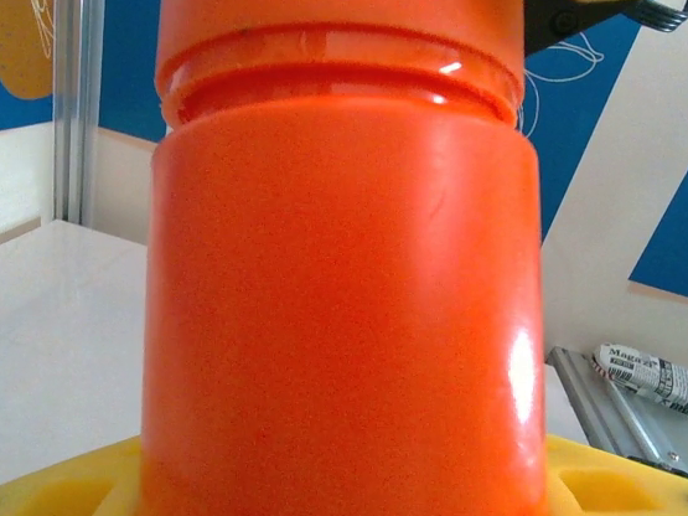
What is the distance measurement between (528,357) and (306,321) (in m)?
0.027

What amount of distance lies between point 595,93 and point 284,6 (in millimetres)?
627

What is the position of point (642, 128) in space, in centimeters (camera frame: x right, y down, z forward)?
(35.4, -15.4, 58.5)

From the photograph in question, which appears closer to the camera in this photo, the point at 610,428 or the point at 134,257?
the point at 610,428

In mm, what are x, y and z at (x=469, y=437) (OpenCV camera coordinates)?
(13, 19, 51)

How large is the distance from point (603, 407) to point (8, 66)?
0.796 m

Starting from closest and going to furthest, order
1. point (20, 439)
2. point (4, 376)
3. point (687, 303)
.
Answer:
point (20, 439) < point (4, 376) < point (687, 303)

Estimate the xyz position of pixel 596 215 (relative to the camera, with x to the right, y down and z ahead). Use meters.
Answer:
(0.322, -0.054, 0.627)

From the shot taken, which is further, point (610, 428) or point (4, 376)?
point (610, 428)

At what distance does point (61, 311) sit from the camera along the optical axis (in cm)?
48.3

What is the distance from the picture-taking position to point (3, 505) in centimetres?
5.9

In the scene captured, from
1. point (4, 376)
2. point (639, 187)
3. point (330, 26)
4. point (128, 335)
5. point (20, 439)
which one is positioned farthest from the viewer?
point (639, 187)

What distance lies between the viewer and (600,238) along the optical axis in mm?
637

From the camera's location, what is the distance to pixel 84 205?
0.696 m

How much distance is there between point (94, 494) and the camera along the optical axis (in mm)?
65

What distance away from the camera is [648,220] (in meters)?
0.621

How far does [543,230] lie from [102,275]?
554 mm

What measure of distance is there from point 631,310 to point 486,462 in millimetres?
719

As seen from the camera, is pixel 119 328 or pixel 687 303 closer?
pixel 119 328

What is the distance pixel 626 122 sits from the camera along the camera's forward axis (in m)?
0.585

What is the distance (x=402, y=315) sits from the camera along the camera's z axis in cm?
5.0

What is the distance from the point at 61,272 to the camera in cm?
54.7

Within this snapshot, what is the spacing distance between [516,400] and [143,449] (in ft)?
0.149
